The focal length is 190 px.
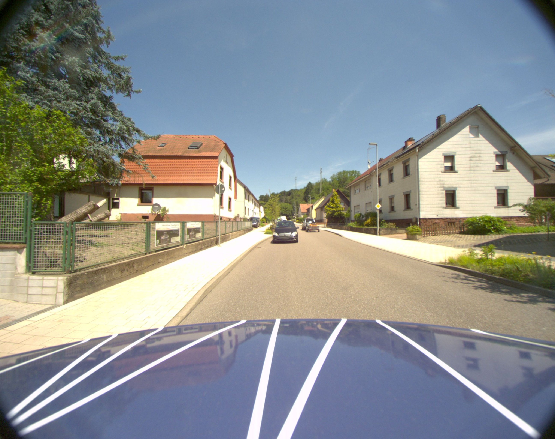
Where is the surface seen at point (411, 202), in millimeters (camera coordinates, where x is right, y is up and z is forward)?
(12494, 1851, 18403)

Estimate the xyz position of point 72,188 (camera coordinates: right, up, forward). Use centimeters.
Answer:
(-457, 73, 432)

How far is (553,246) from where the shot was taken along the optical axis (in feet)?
28.0

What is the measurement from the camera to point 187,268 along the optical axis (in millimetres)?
6351

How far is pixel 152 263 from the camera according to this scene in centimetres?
546

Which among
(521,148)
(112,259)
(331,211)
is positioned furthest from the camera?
(331,211)

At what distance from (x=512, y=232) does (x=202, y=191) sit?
2294cm

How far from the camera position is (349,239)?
1549cm

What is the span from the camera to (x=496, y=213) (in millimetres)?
16325

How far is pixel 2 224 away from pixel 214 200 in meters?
15.6

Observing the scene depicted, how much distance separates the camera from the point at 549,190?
2044 centimetres

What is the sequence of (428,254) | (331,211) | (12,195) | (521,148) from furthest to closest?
(331,211) > (521,148) > (428,254) > (12,195)

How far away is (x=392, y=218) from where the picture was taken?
20.6 meters

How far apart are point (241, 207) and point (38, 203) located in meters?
31.2

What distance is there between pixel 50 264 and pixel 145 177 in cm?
1788

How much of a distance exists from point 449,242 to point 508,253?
3551mm

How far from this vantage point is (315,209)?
74.8 m

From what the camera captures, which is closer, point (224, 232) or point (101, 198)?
point (224, 232)

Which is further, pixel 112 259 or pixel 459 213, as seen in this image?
pixel 459 213

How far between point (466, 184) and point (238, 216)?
88.2 feet

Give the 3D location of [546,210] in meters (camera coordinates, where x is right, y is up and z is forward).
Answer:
(16.72, 0.67, 12.16)

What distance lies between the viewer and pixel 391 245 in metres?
11.3

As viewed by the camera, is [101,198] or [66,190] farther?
[101,198]
